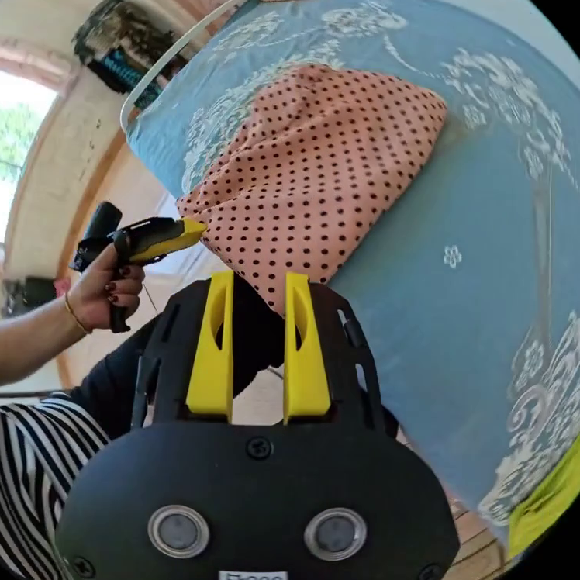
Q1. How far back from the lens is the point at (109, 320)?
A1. 20.0 cm

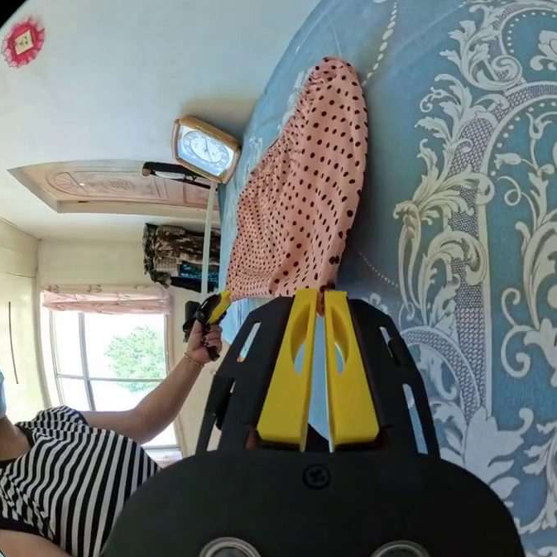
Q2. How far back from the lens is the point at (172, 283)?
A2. 303.1 cm

